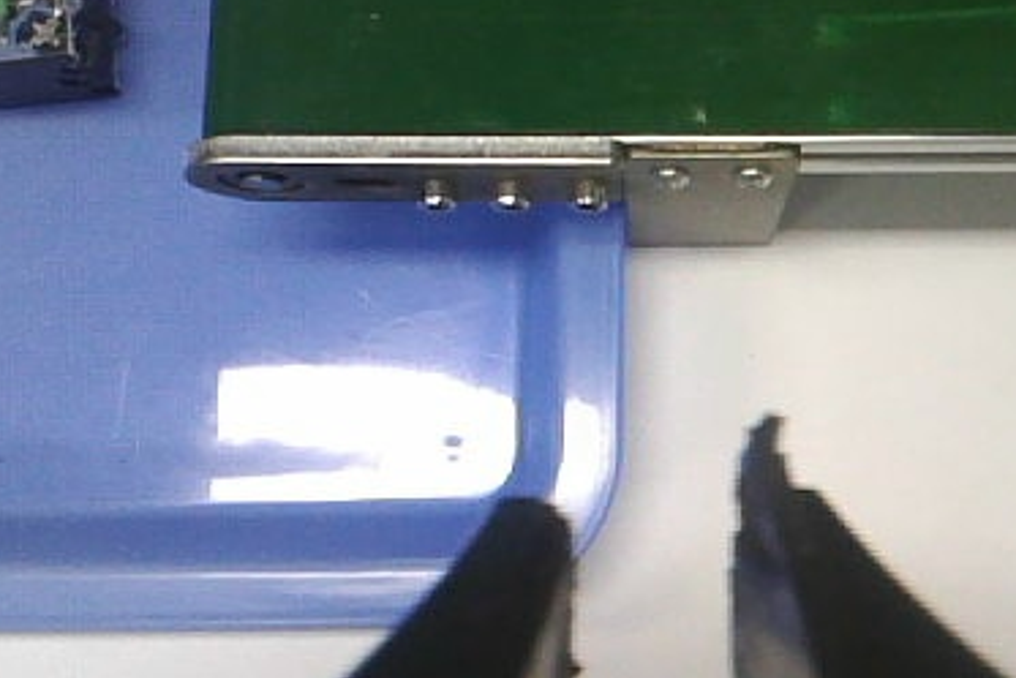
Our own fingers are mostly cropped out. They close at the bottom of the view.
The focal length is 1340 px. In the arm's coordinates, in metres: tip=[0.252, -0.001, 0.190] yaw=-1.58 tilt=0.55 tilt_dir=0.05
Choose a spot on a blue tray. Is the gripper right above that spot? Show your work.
Blue tray: at (93, 393)
Spot straight below the gripper: (656, 590)
Error right in the image ≈ -0.125 m
Error up in the image ≈ 0.040 m
Image right, in the arm's axes = (cos(yaw), sin(yaw)) = (cos(-1.58), sin(-1.58)) = (-0.009, -1.000)
Image up, in the arm's axes = (-sin(yaw), cos(yaw)) = (1.000, -0.009)
Move = error right * image right + error up * image up = -0.125 * (-0.009, -1.000) + 0.040 * (1.000, -0.009) = (0.041, 0.125) m
Goal = tip + move = (0.252, -0.001) + (0.041, 0.125) = (0.293, 0.124) m
Distance to move = sqrt(0.041^2 + 0.125^2) = 0.132 m
Lined up (within 0.02 m)? 0.132 >= 0.02, so no
